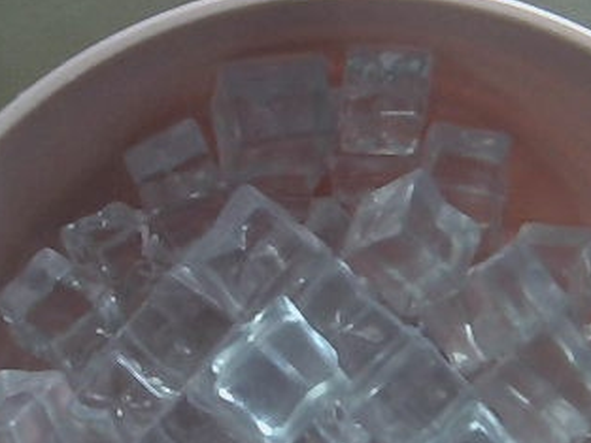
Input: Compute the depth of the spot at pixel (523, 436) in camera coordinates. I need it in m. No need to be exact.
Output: 0.21 metres
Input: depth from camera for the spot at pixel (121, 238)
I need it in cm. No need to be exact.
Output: 21 centimetres
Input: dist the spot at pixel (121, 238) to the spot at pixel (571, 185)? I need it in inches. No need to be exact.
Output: 4 inches
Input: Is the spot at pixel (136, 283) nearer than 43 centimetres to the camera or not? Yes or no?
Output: yes
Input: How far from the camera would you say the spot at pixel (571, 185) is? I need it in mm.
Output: 219 millimetres
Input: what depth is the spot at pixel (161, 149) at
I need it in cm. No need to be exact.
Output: 21 centimetres
